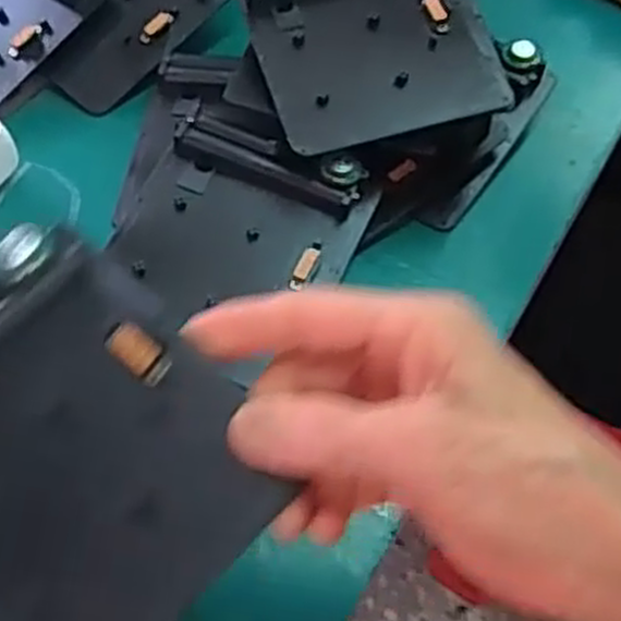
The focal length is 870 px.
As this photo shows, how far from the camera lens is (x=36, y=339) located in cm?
28.4

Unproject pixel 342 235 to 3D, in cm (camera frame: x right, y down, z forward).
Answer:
(1.4, -3.8, 43.8)

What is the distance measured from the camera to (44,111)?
496mm

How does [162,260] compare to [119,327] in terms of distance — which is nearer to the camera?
[119,327]

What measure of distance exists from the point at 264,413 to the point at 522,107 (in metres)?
0.328

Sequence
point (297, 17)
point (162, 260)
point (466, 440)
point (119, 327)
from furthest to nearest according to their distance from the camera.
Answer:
point (297, 17), point (162, 260), point (119, 327), point (466, 440)

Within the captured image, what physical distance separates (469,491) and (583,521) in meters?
0.028

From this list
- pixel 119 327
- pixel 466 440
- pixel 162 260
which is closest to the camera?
pixel 466 440

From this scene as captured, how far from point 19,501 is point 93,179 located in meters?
0.238

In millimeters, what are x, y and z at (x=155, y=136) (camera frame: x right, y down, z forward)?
(-88, -99, 480)

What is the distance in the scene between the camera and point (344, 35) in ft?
1.512

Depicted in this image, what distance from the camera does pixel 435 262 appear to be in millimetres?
463

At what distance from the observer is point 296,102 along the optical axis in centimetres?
43.8

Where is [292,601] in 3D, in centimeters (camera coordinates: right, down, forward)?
(-0.9, 11.1, 34.7)

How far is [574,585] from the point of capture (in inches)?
9.84

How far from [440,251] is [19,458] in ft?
0.870

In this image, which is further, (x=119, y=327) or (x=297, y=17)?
(x=297, y=17)

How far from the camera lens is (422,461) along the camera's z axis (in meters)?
0.240

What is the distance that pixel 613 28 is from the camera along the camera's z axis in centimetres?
61.0

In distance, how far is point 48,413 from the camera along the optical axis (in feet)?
0.904

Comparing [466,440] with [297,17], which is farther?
[297,17]

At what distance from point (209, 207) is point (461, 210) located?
0.139 meters
